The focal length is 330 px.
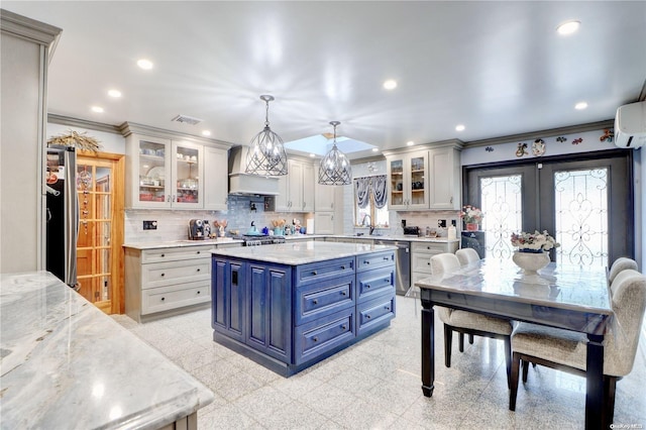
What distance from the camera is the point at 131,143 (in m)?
4.15

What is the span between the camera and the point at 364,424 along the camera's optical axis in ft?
6.41

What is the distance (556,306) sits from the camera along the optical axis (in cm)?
175

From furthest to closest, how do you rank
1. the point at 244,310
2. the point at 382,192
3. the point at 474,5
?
the point at 382,192 > the point at 244,310 > the point at 474,5

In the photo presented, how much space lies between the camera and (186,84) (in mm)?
2904

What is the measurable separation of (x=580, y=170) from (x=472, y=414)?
3800 millimetres

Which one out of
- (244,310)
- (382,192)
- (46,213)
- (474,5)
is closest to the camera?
(474,5)

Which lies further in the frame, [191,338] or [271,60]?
[191,338]

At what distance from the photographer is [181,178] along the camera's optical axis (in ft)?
15.0

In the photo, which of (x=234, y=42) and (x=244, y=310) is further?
(x=244, y=310)

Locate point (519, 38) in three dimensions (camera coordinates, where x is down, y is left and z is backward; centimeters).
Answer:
(-118, -132, -219)

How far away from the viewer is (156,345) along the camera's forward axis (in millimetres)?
3209

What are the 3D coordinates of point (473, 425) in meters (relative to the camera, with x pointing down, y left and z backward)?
(1.25, -0.89, -1.93)

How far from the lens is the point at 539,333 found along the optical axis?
2.06 m

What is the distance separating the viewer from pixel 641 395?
2.23 meters

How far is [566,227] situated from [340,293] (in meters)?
3.45

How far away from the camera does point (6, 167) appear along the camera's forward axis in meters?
1.87

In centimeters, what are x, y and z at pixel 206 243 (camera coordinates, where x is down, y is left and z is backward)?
(39, 157, -439)

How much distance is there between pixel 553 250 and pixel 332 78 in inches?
152

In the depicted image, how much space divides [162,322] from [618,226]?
18.6 feet

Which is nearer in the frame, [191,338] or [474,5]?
[474,5]

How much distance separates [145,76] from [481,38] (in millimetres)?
2621

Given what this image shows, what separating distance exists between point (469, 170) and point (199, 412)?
4.84 meters
